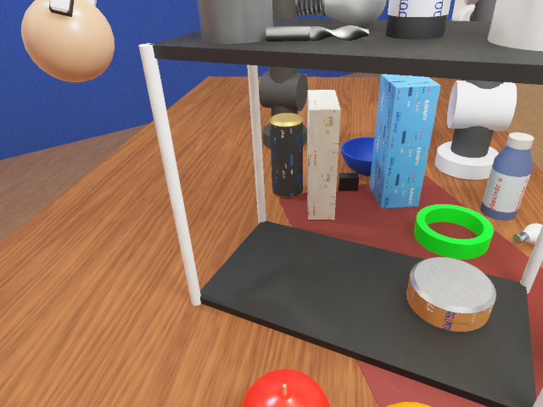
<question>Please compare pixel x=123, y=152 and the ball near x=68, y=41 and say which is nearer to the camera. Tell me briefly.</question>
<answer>The ball near x=68, y=41 is closest.</answer>
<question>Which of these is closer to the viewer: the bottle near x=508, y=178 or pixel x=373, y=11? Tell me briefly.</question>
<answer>pixel x=373, y=11</answer>
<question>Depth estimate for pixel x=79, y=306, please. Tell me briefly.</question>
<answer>I'd estimate 18.5 inches.</answer>
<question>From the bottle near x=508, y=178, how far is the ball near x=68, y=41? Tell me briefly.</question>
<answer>Roughly 22.0 inches.</answer>
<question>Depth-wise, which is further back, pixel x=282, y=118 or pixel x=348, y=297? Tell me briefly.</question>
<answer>The more distant is pixel x=282, y=118.</answer>
